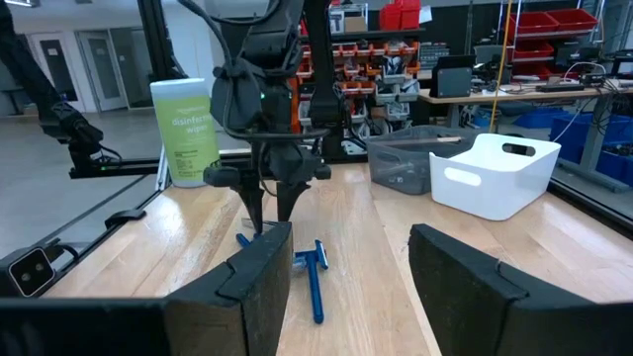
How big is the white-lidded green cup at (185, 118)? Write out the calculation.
Real span ≈ 20.8 cm
Opposite edges: (177, 79), (199, 185)
Span in pixels = √((199 - 177)² + (185 - 79)²) = 108 px
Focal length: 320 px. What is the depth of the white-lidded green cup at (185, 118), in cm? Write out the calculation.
Distance from the camera = focal length · real span / span in pixels = 320 · 20.8 / 108 = 61.6 cm
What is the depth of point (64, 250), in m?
0.44
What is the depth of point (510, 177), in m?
0.44
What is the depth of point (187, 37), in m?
4.22
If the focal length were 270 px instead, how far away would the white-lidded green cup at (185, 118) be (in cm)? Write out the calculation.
Distance from the camera = focal length · real span / span in pixels = 270 · 20.8 / 108 = 52.0 cm
